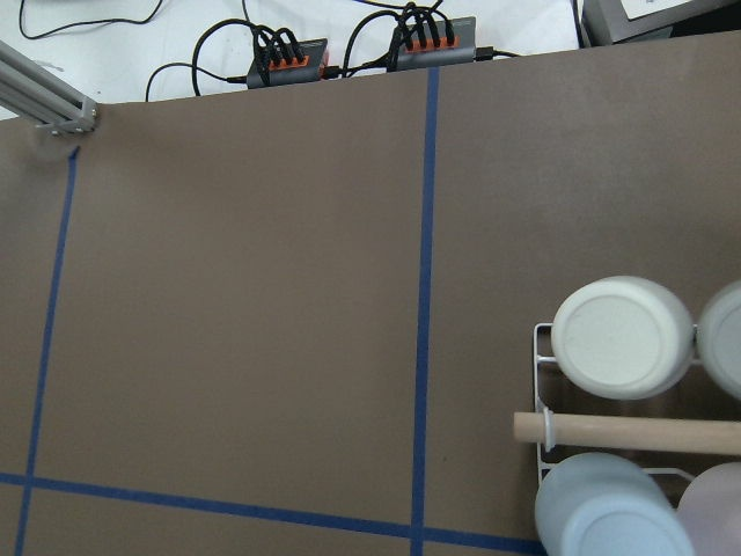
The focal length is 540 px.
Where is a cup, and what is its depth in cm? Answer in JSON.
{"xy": [600, 506], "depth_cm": 24.9}
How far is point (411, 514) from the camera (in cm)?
42.0
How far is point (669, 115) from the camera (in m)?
0.424
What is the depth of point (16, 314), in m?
0.575
